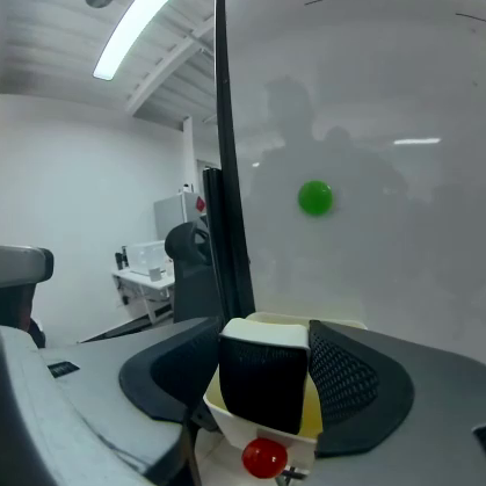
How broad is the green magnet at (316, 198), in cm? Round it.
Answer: Roughly 3cm
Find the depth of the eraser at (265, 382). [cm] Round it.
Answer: Roughly 8cm
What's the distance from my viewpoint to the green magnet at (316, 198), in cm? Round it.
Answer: Roughly 16cm
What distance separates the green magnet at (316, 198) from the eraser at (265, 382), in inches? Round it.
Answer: Roughly 6in
